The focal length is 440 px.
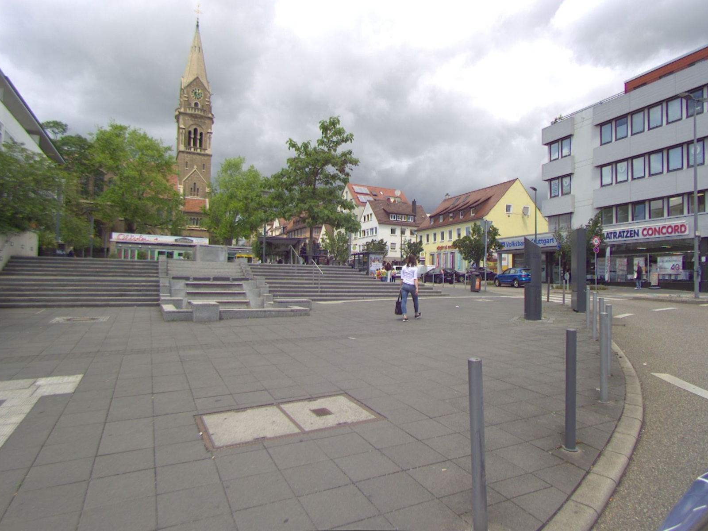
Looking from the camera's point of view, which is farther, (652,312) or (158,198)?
(158,198)

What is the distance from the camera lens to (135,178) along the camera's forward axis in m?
59.8

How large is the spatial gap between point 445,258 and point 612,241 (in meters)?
30.7

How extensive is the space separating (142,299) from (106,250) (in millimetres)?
56181

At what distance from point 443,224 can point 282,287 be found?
49.4 m

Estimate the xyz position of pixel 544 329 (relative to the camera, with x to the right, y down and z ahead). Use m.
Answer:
(4.29, 1.39, 9.89)

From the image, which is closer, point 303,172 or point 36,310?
point 36,310

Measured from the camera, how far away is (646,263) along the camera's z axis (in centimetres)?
3178

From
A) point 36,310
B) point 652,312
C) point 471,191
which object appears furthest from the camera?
point 471,191

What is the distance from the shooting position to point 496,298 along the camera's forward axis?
60.0 feet

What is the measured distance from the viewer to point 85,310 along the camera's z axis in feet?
42.0

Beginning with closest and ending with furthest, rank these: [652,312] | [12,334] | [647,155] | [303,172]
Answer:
[12,334]
[652,312]
[303,172]
[647,155]

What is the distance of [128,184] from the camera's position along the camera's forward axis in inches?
2321

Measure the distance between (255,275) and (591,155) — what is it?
34244 mm

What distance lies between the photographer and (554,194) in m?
43.5

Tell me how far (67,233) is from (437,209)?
54006mm

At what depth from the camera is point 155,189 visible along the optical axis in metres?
68.5

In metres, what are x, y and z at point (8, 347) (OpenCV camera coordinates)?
(-5.82, 1.33, 7.49)

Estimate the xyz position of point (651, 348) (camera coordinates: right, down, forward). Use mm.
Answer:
(5444, 1462, 7999)

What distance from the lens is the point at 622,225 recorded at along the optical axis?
33217 millimetres

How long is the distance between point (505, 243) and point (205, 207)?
4922 cm

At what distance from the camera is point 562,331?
9589 millimetres

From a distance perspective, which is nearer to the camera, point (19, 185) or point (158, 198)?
point (19, 185)
